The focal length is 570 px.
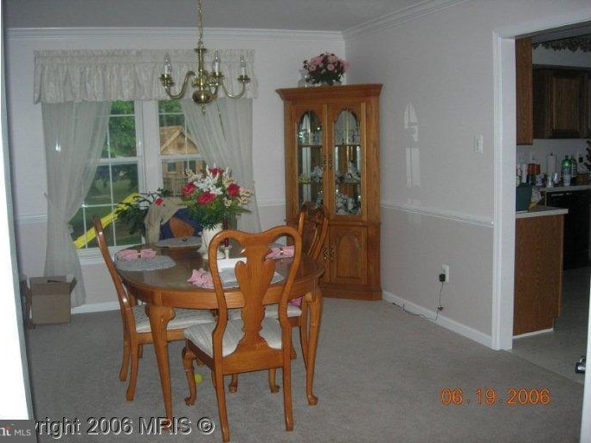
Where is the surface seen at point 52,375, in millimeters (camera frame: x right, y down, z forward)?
(-1502, 954, 3527)

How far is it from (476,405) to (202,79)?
235 centimetres

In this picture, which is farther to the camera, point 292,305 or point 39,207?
point 39,207

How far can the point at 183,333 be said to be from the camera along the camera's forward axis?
118 inches

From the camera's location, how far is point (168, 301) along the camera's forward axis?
8.76 feet

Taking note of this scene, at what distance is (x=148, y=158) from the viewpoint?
5.08 metres

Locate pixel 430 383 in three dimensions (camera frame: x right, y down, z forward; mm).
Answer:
(767, 922, 3244)

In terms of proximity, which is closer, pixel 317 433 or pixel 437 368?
pixel 317 433

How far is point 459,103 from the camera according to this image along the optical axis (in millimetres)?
3972

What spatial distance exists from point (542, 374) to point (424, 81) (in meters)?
2.25

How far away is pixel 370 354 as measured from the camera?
373 centimetres

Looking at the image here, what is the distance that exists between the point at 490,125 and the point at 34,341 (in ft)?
11.7

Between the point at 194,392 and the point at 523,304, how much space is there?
90.6 inches

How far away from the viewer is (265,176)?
5414 millimetres

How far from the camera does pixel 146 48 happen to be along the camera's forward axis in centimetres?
494

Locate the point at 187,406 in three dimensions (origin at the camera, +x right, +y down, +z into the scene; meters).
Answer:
(-0.58, 0.99, 3.06)

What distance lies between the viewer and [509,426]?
2.74 m

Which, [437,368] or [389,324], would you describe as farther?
[389,324]

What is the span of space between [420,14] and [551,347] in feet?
8.42

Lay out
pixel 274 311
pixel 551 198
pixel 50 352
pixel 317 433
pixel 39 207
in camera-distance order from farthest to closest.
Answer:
pixel 551 198 → pixel 39 207 → pixel 50 352 → pixel 274 311 → pixel 317 433

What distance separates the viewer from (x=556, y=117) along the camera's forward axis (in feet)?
19.4

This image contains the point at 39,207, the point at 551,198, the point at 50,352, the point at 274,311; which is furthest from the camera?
the point at 551,198

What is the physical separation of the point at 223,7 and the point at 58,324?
9.22ft
